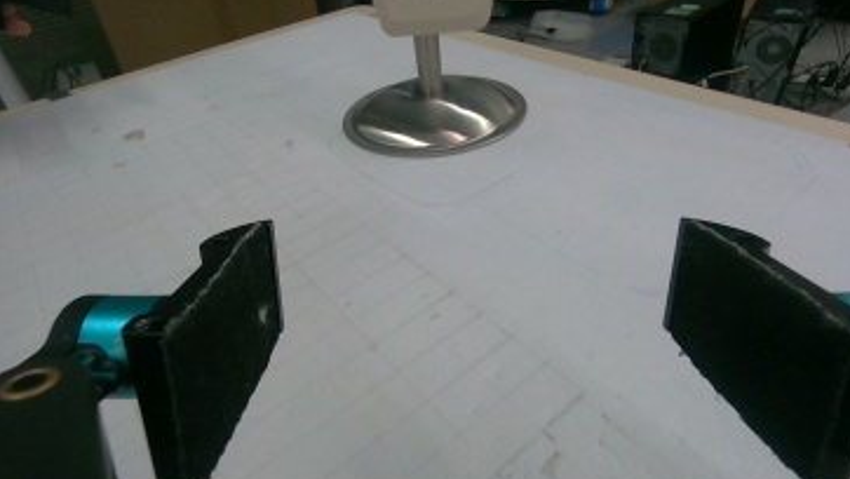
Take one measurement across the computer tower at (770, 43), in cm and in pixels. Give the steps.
Physical size ≈ 14.3 cm
Endpoints: (745, 35), (799, 53)
Size in pixels = √((799 − 745)² + (53 − 35)²) = 57 px
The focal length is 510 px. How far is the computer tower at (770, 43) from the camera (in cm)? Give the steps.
Distance from the camera = focal length × physical size / size in pixels = 510 × 14.3 / 57 = 127.9 cm
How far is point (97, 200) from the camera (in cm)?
36.2
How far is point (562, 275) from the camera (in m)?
0.248
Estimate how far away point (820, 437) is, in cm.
6.5
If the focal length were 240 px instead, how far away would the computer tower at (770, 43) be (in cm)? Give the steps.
Distance from the camera = focal length × physical size / size in pixels = 240 × 14.3 / 57 = 60.2 cm
